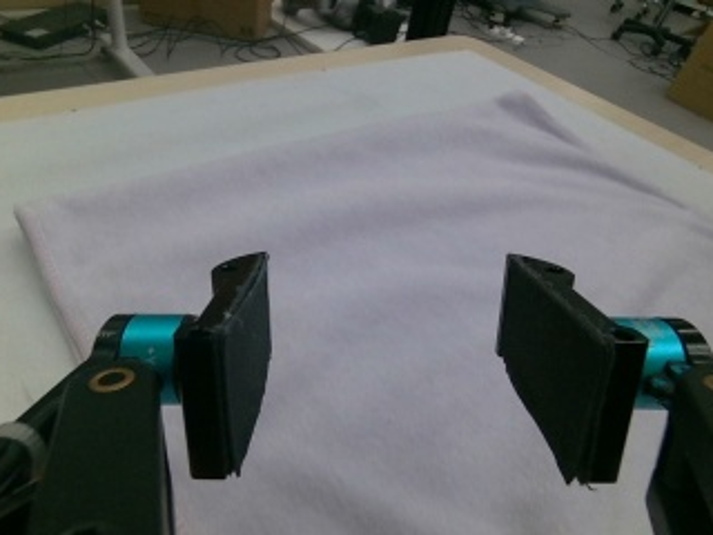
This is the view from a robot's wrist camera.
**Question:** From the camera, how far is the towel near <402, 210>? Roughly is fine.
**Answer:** 28 centimetres

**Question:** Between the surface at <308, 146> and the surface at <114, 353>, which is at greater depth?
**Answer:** the surface at <308, 146>

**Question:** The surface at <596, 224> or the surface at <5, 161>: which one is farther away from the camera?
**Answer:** the surface at <596, 224>

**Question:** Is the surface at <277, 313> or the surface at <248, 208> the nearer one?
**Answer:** the surface at <277, 313>

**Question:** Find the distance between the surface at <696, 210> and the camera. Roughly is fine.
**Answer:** 34 centimetres

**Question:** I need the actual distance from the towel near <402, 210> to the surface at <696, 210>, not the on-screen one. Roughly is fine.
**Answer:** 22 centimetres

